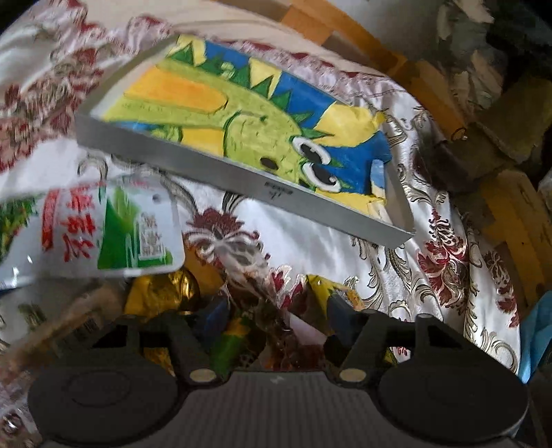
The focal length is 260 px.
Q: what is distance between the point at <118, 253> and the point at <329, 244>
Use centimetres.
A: 18.2 centimetres
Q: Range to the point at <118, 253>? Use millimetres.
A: 119 millimetres
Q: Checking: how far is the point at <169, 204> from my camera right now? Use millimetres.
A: 153 millimetres
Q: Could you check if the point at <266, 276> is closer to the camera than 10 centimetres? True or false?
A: false
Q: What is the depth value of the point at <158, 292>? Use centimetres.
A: 13.1 centimetres
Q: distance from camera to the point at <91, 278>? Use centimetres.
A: 10.8 centimetres
